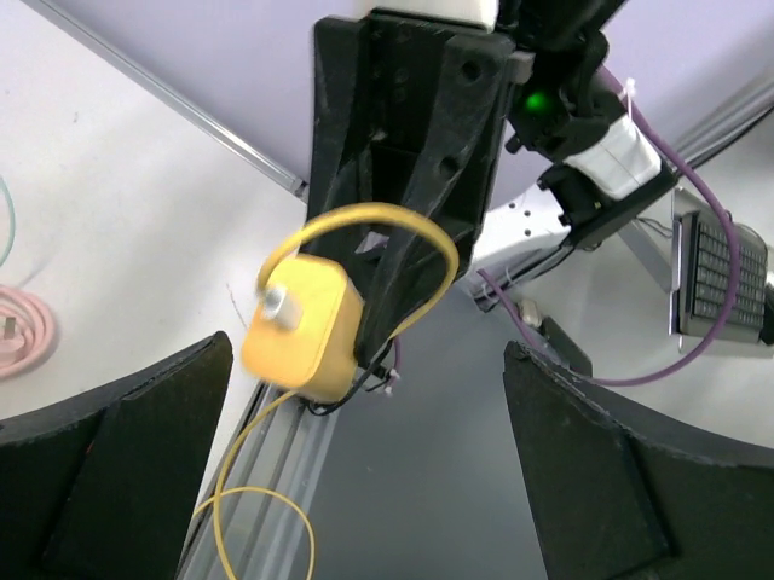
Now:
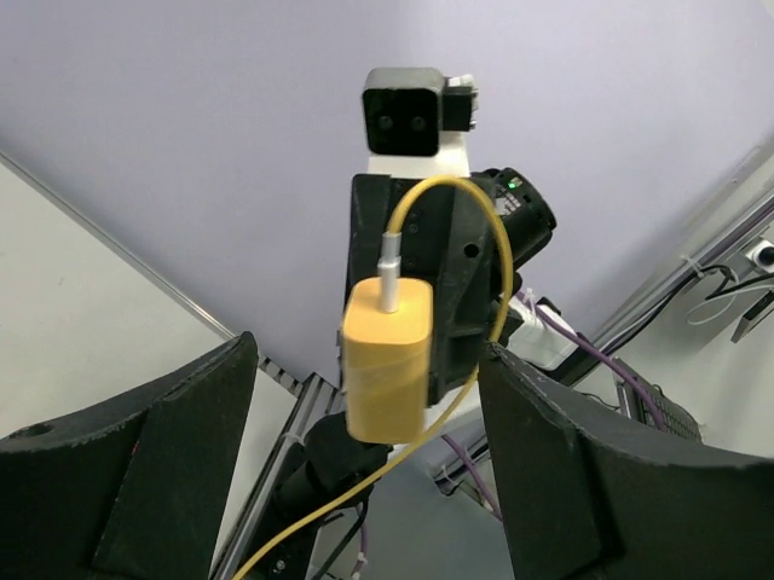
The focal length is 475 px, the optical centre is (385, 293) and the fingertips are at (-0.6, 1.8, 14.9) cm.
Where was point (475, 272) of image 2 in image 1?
[454, 188]
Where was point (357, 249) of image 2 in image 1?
[318, 145]
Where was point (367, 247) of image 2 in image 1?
[330, 144]
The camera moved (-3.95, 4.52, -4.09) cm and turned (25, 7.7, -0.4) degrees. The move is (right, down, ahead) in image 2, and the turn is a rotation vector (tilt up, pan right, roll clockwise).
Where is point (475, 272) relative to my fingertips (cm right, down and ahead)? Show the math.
Same point in image 1: (454, 188)
Lens distortion: small
Corrected for the turn = (454, 188) rotated by (-25, -7.7, 0.4) degrees = (389, 399)
Disparity in y = 399 − 272 = 127 px
Pixels from centre = 399 − 293 = 106 px
Depth = (focal length × move down − pixels from centre × move ahead) ÷ disparity = (475 × 4.52 − 106 × (-4.09)) ÷ 127 = (2147 − (-433.54)) ÷ 127 = 2580.54 ÷ 127 = 20.3 cm
Right of the camera = (x − centre x) × depth ÷ focal length = (475 − 385) × 20.3 ÷ 475 = 3.8 cm
Down from the camera = (y − centre y) × depth ÷ focal length = (272 − 293) × 20.3 ÷ 475 = -0.9 cm
Offset = (right, down, depth) − fingertips = (3.8, -0.9, 20.3) − (-0.6, 1.8, 14.9) = (4.4, -2.7, 5.4) cm
Would closing now pinch that exact spot? no
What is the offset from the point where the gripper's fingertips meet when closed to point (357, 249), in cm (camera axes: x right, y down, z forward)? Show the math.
Same point in image 1: (318, 145)
Lens distortion: small
Corrected for the turn = (318, 145) rotated by (-25, -7.7, 0.4) degrees = (254, 356)
Disparity in y = 356 − 249 = 107 px
Pixels from centre = 356 − 293 = 63 px
Depth = (focal length × move down − pixels from centre × move ahead) ÷ disparity = (475 × 4.52 − 63 × (-4.09)) ÷ 107 = (2147 − (-257.67)) ÷ 107 = 2404.67 ÷ 107 = 22.5 cm
Right of the camera = (x − centre x) × depth ÷ focal length = (357 − 385) × 22.5 ÷ 475 = -1.3 cm
Down from the camera = (y − centre y) × depth ÷ focal length = (249 − 293) × 22.5 ÷ 475 = -2.1 cm
Offset = (right, down, depth) − fingertips = (-1.3, -2.1, 22.5) − (-0.6, 1.8, 14.9) = (-0.7, -3.9, 7.6) cm
Would closing now pinch that exact spot? no
